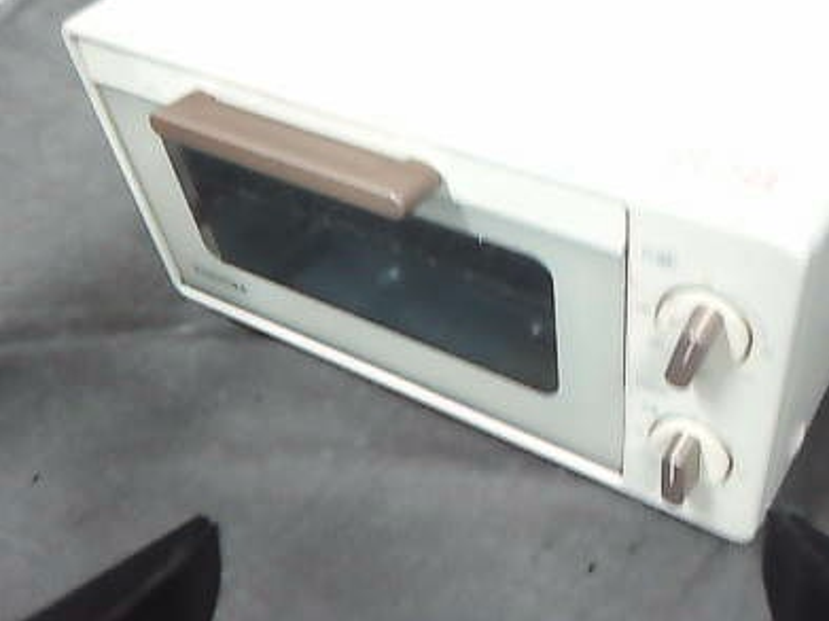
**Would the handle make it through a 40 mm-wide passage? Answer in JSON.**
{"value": true}

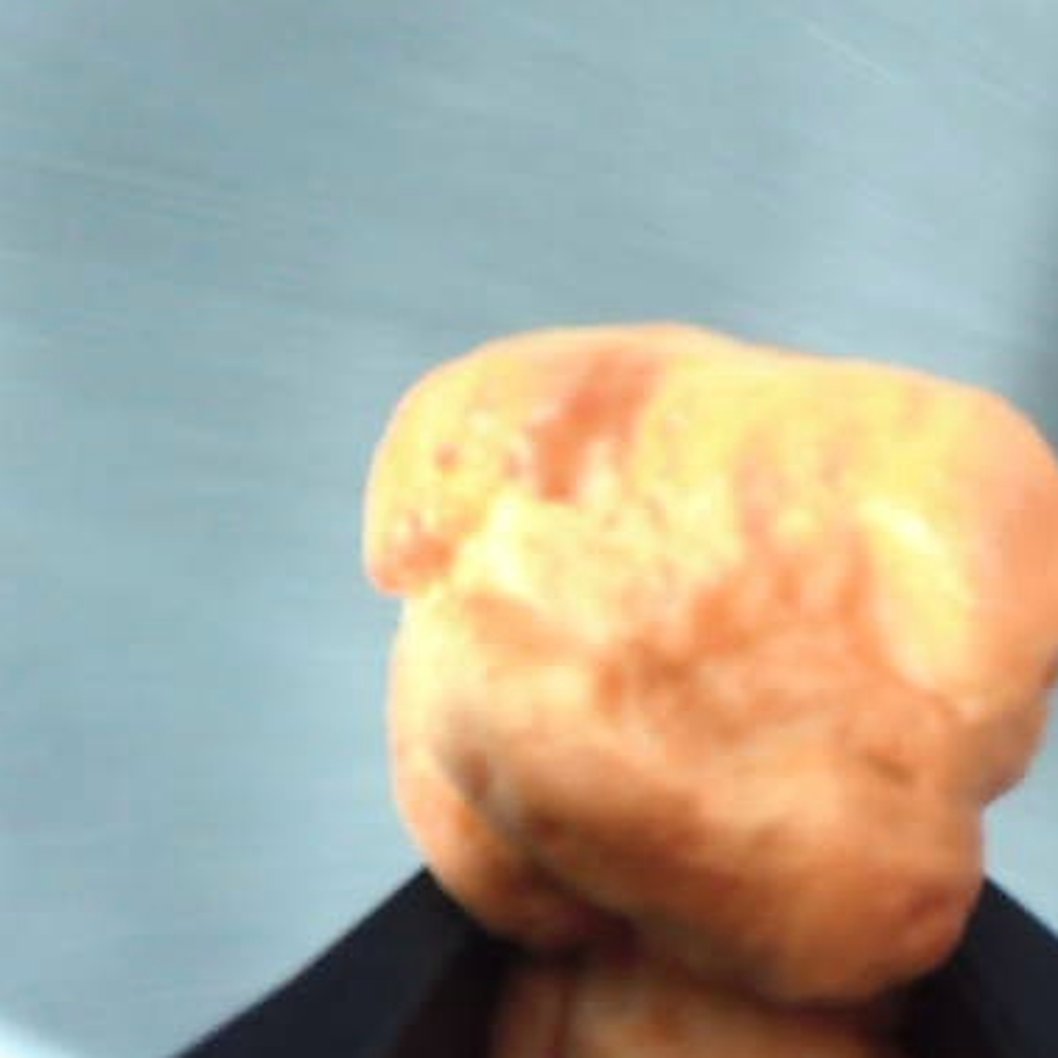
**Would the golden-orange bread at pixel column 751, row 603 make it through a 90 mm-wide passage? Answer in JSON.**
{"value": true}

